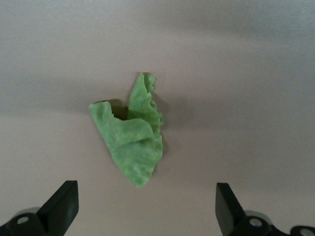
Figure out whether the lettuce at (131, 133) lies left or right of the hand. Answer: left
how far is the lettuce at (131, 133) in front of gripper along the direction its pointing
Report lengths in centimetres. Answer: 7.6
